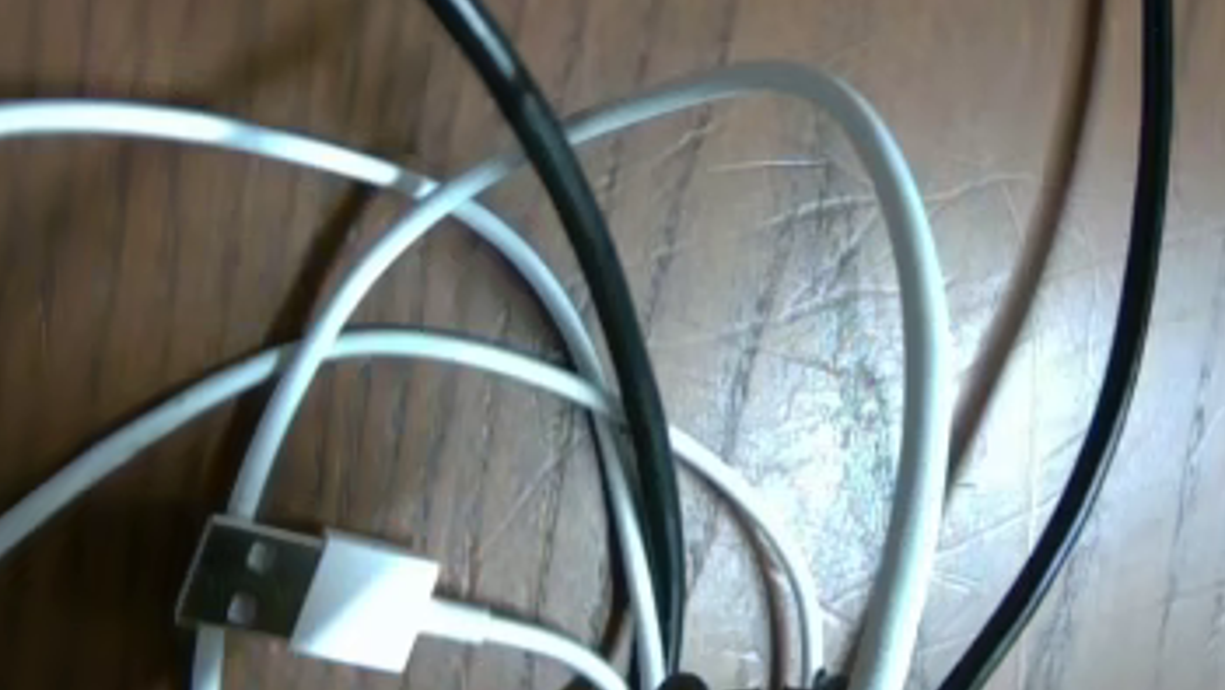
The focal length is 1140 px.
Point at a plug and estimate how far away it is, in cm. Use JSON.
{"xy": [330, 593], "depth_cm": 12.7}
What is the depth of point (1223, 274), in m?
0.19
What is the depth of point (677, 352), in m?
0.15
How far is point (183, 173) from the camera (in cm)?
12.5
